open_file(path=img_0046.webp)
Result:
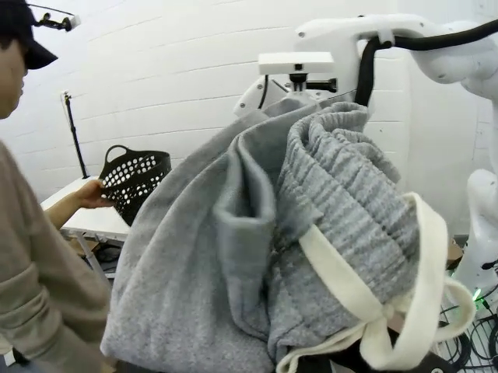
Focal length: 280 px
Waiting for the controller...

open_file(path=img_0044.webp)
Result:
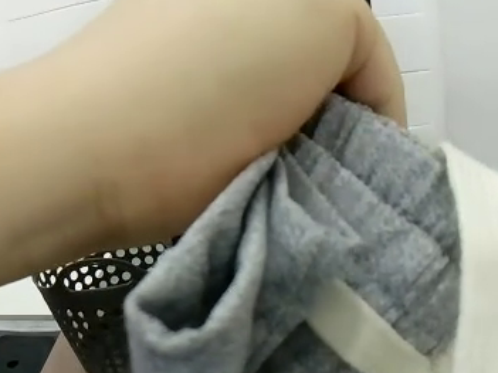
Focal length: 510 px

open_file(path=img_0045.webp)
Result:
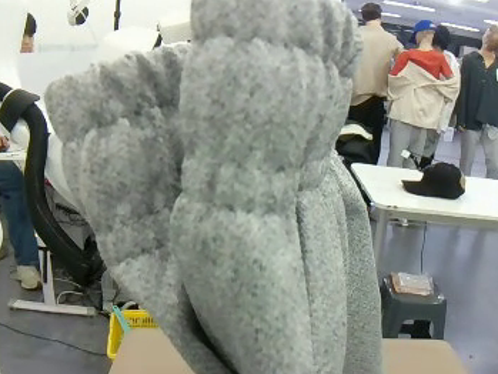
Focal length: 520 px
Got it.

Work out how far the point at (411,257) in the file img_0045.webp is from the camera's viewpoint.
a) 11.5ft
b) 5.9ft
a)
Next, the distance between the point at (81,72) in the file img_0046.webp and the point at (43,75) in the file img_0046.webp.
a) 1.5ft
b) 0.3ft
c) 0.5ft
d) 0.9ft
a)
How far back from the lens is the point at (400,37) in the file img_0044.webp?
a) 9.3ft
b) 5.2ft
b)
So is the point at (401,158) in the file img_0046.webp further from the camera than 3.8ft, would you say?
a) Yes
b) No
a)
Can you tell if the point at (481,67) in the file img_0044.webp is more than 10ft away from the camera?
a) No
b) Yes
a)
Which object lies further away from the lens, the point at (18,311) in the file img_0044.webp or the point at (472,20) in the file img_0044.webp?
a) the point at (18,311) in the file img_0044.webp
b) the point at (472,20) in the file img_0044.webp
b)
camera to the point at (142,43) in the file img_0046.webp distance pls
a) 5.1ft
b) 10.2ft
a)
